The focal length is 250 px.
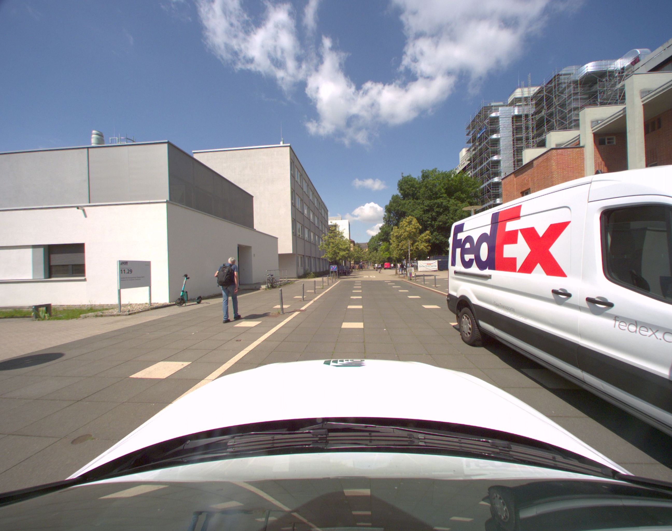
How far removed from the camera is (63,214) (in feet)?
36.7

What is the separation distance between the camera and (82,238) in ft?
36.4

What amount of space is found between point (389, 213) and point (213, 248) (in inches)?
1819

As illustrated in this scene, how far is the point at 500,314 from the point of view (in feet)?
12.1

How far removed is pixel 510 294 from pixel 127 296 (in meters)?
13.9

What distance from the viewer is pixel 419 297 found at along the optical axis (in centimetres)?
1190

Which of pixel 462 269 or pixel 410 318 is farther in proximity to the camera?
pixel 410 318

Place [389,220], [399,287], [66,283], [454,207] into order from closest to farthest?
1. [66,283]
2. [399,287]
3. [454,207]
4. [389,220]

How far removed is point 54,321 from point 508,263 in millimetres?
12895

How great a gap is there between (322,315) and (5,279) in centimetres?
1509

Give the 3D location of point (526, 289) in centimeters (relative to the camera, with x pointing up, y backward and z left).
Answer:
(-31, -314, -233)

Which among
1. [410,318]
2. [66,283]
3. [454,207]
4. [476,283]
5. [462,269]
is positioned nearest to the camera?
[476,283]

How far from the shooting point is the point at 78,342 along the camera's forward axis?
535 cm

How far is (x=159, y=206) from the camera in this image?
425 inches

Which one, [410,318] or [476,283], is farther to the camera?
[410,318]

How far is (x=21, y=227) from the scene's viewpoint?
11307mm

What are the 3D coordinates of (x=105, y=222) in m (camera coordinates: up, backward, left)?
(1.80, -10.98, 10.27)

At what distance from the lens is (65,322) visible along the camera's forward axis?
26.1ft

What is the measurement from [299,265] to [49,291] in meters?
24.0

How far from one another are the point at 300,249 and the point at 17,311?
978 inches

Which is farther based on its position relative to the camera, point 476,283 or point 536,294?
point 476,283

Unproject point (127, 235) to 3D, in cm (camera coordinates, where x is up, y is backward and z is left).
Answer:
(122, -1090, 922)

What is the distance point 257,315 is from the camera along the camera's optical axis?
315 inches
